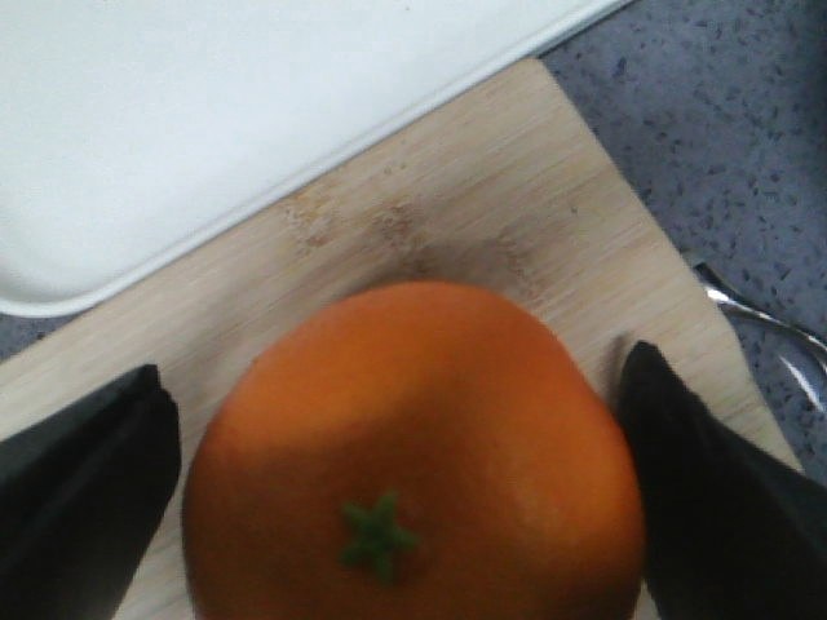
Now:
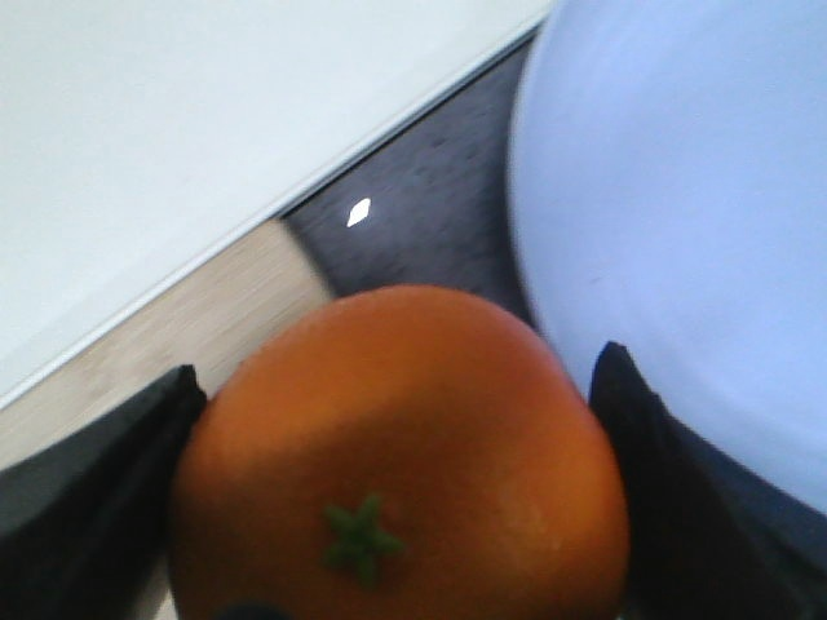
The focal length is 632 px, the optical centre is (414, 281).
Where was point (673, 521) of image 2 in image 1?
on the gripper
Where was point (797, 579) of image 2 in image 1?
on the gripper
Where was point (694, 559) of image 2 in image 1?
on the gripper
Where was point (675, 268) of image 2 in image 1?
out of view
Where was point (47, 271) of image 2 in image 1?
[235, 101]
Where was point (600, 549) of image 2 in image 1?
on the gripper
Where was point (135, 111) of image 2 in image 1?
out of view
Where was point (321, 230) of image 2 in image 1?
[572, 84]
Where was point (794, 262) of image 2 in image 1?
out of view
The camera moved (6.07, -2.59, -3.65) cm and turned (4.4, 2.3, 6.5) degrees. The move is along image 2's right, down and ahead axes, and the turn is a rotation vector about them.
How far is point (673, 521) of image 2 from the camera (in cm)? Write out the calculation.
Same point in image 1: it moves with the camera, so can't triangulate
Depth by eye ≈ 8.7 cm
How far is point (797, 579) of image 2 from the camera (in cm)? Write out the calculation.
Same point in image 1: it moves with the camera, so can't triangulate
Depth by eye ≈ 6.7 cm
